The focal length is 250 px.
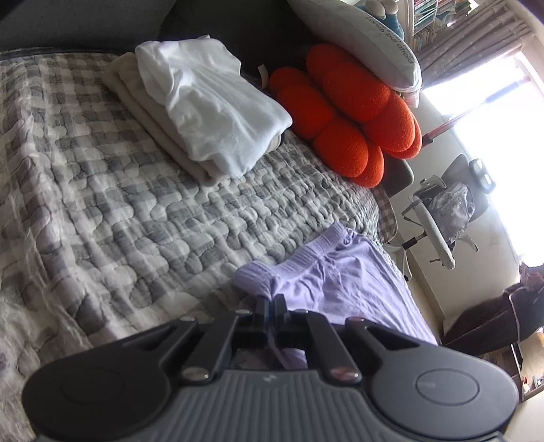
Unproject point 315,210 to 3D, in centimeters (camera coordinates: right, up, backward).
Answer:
(6.3, 4.0, -34.5)

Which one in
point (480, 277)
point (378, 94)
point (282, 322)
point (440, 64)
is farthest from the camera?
point (480, 277)

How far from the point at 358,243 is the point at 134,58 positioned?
353mm

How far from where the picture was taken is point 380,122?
43.7 cm

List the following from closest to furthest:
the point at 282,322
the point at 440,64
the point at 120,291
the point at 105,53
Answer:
the point at 282,322, the point at 120,291, the point at 105,53, the point at 440,64

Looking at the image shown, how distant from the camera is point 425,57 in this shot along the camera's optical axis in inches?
50.44

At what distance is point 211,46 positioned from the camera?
0.236 meters

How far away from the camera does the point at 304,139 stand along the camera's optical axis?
0.475m

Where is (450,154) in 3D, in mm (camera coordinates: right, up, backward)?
(1534, 718, -1658)

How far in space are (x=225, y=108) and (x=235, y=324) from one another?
0.637 feet

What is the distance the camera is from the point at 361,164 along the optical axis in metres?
0.479

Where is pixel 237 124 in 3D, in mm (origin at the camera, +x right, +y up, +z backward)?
(-28, 102, -209)

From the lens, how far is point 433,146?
5.622ft

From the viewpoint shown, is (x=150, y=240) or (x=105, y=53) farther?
(x=105, y=53)

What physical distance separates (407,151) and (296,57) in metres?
0.355

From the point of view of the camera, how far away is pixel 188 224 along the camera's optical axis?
19.5 cm

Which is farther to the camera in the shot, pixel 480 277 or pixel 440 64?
pixel 480 277

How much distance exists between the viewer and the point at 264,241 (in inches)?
9.68

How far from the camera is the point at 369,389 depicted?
0.052m

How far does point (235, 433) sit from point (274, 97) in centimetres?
57.7

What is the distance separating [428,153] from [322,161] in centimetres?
185.8

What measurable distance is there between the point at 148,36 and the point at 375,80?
16.65 inches

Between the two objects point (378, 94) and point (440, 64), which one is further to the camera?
point (440, 64)
